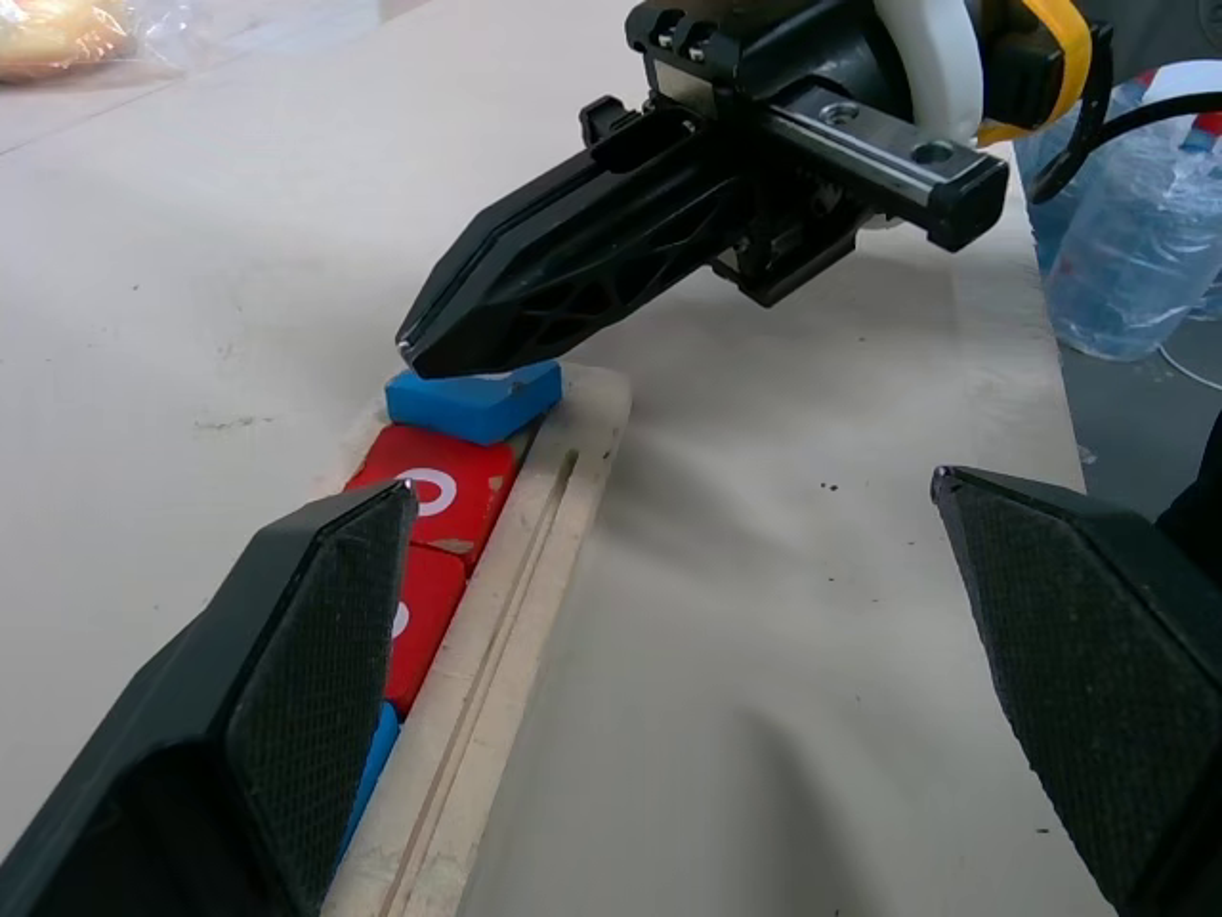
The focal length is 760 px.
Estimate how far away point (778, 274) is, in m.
0.16
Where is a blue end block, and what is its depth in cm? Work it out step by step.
Pixel: (474, 400)
Opposite edges: (388, 412), (560, 398)
Size in pixels = √((560 - 388)² + (412 - 398)²) = 173 px
Actual size ≈ 4.0 cm
Distance = focal length · actual size / size in pixels = 760 · 4.0 / 173 = 17.6 cm
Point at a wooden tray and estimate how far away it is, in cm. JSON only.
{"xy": [556, 556], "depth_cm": 15.8}
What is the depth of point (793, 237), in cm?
15.9
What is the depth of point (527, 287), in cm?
14.1
